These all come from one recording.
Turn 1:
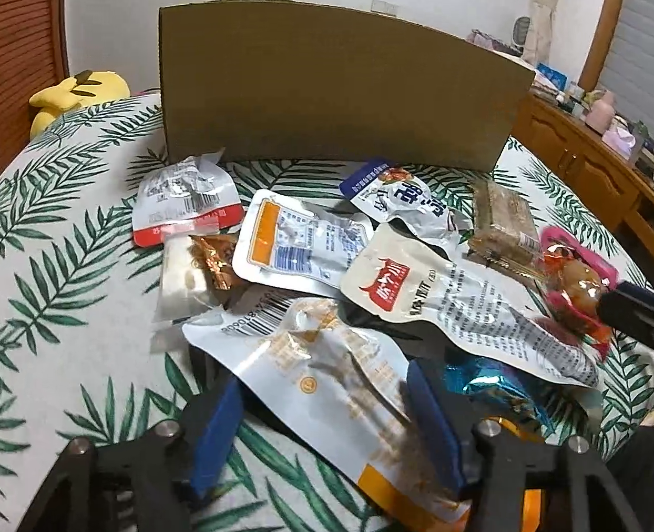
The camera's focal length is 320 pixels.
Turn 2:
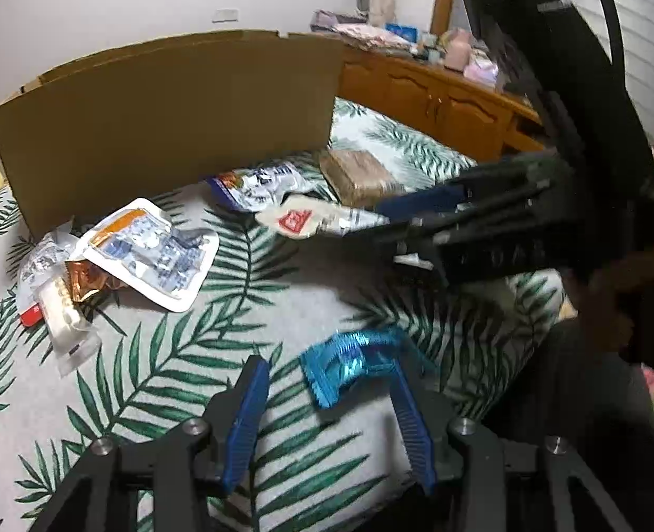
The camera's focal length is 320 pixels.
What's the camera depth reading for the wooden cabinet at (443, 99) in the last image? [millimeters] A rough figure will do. 1304
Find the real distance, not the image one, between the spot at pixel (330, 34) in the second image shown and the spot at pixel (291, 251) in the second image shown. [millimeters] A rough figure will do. 2106
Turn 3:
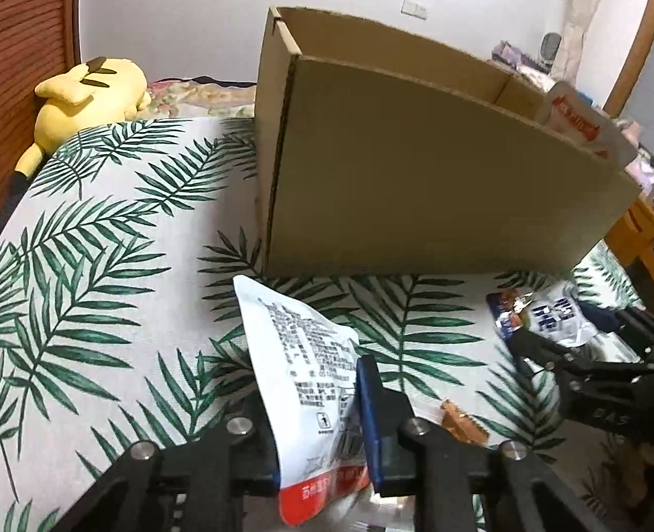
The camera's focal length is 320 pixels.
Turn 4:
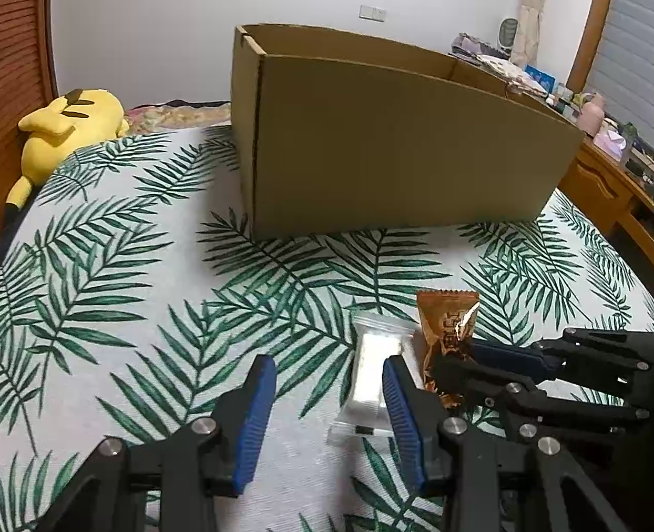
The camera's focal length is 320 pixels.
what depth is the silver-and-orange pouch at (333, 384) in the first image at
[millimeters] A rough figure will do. 113
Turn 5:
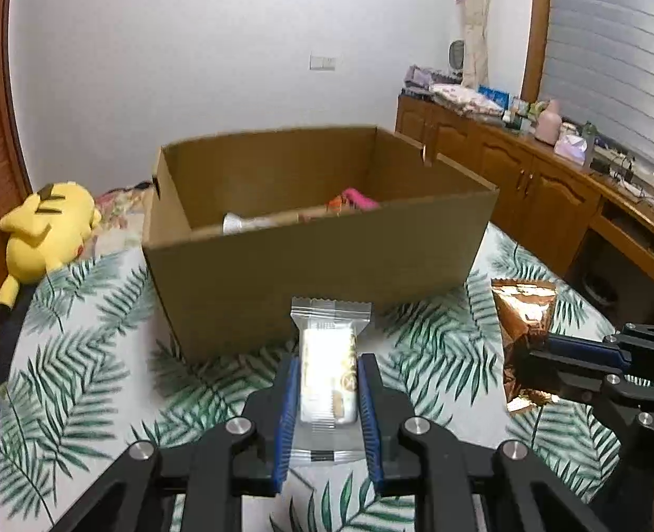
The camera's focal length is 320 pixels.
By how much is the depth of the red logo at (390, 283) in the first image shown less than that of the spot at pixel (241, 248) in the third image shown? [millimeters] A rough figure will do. 45
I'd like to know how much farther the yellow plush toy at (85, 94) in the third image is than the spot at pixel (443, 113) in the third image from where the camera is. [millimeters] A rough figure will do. 408
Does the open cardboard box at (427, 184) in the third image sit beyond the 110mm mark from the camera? yes
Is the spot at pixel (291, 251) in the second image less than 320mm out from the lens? yes
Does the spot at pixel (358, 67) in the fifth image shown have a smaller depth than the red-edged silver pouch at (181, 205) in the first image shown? no
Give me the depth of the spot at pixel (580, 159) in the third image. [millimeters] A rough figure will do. 139
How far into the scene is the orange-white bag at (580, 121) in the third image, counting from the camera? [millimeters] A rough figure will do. 149
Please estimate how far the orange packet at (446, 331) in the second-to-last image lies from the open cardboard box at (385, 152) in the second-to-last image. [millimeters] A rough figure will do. 113
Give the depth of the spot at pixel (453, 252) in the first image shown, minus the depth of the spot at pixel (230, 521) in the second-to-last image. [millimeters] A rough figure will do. 98
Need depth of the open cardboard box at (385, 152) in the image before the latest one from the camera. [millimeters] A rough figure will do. 191
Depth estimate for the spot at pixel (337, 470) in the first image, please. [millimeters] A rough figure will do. 102
